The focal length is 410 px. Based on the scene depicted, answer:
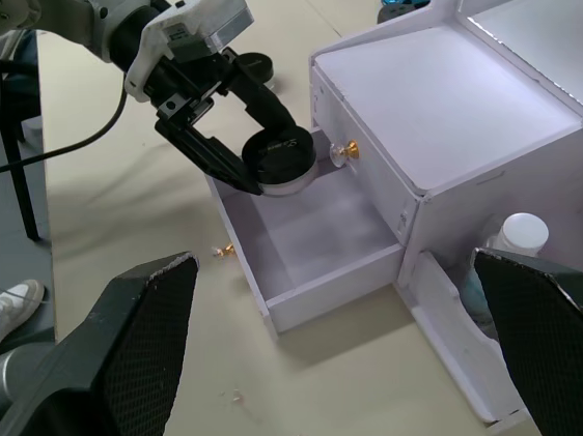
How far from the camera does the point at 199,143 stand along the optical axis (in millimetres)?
286

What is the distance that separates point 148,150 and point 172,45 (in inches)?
8.22

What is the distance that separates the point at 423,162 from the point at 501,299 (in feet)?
0.544

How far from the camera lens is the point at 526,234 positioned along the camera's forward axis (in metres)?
0.212

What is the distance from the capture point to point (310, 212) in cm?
36.9

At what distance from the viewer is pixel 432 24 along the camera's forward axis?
1.094 ft

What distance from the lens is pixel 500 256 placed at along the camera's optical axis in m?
0.091

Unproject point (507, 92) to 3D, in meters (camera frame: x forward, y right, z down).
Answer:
(0.277, 0.149, -0.087)

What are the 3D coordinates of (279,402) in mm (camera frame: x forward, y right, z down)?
(278, -8, 128)

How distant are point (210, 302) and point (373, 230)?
0.485 feet

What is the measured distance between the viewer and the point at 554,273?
2.95 inches

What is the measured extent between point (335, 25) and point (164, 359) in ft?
1.913

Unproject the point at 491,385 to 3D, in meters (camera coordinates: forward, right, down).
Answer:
(0.240, 0.121, 0.102)

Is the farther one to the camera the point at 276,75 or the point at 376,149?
the point at 276,75

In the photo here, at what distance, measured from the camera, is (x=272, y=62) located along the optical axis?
0.476 meters

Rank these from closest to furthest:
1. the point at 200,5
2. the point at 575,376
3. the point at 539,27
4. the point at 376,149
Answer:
the point at 575,376, the point at 200,5, the point at 376,149, the point at 539,27

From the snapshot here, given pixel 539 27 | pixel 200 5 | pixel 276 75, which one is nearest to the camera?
pixel 200 5

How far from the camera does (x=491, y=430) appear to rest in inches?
10.16

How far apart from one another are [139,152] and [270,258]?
0.199 m

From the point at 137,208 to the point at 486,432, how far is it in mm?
339

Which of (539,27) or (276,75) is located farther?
(276,75)

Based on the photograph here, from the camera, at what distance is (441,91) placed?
284mm
